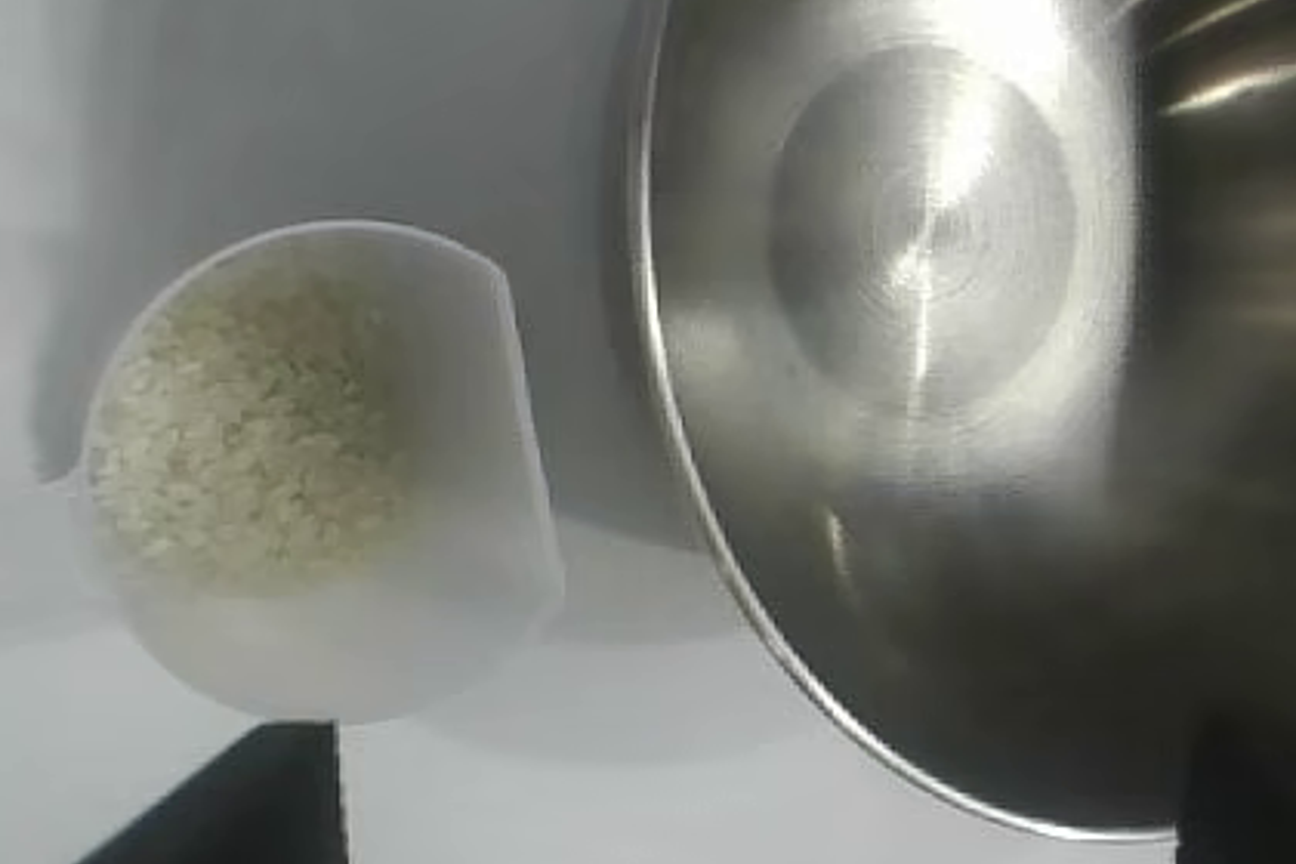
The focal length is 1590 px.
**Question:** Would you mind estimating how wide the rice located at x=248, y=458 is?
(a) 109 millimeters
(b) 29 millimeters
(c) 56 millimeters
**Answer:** c

